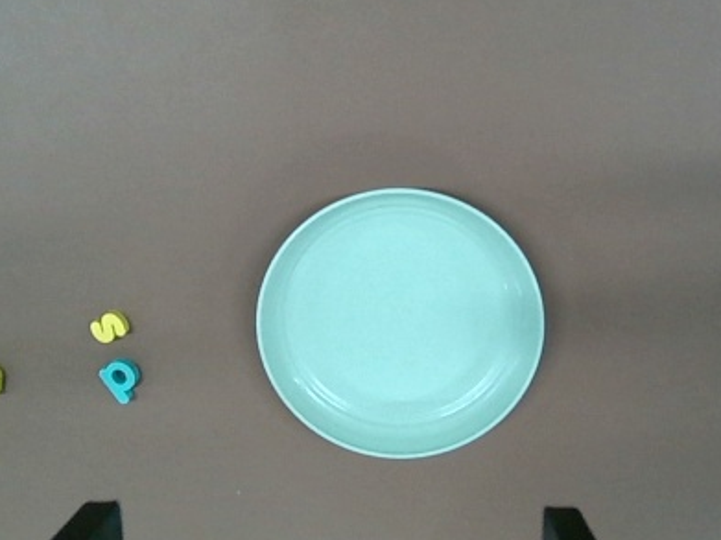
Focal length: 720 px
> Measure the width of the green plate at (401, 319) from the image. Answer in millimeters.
198
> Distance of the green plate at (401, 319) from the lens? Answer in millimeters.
514
